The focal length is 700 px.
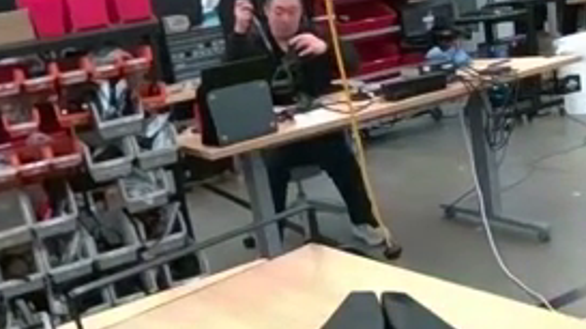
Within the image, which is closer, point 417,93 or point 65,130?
point 65,130

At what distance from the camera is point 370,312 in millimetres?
95

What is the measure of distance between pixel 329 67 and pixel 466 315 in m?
2.755

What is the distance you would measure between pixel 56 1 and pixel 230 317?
6.757 feet

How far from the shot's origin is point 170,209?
2458 mm

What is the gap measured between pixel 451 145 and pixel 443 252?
78.09 inches

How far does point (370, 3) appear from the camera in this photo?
5.473 m

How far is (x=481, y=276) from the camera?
283.9cm

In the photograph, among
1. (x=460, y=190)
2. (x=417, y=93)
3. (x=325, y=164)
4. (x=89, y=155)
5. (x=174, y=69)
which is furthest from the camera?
(x=174, y=69)

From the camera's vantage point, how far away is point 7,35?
7.424ft

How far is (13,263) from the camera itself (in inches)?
89.19

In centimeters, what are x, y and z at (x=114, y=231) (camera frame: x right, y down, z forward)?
(-61.7, 23.3, 242.0)

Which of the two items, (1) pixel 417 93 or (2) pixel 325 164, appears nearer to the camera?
(1) pixel 417 93

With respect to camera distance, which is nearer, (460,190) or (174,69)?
(460,190)

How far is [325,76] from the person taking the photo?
3.087m

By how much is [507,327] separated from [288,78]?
2653 mm

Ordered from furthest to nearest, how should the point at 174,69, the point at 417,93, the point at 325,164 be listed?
the point at 174,69
the point at 325,164
the point at 417,93

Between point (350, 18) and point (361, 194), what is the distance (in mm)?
2456

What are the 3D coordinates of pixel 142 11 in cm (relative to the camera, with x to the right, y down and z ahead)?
(-51.9, -52.5, 245.1)

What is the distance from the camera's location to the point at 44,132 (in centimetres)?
233.2

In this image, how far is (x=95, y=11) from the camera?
234.9 cm

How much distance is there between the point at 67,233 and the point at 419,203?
215.3cm

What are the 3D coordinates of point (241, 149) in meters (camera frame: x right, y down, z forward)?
(-0.175, -0.049, 2.402)
